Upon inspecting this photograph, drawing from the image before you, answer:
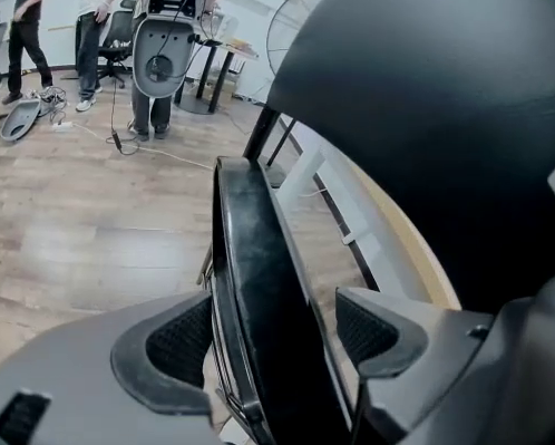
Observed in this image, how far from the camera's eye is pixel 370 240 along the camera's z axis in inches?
49.46

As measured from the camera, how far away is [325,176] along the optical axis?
1659 millimetres

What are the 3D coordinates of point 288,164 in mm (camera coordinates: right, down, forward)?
(114, -625, 1754)

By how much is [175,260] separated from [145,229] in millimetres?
231

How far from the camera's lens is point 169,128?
1.215 meters

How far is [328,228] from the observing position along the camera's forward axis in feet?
4.735

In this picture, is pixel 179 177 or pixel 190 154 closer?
pixel 179 177

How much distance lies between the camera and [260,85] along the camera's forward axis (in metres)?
2.302

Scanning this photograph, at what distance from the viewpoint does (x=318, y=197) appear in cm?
163.6

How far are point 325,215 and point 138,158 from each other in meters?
1.564

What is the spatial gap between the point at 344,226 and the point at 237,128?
155.5cm

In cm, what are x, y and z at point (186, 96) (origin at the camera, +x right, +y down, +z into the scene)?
(-116.2, -159.0, 167.5)

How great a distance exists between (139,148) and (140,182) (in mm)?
354

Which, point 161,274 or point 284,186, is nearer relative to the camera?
point 284,186

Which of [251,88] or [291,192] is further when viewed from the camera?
[251,88]

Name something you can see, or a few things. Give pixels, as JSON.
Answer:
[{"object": "chair", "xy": [252, 268]}]

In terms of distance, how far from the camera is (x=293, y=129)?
2187 millimetres

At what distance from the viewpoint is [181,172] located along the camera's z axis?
102.9 centimetres
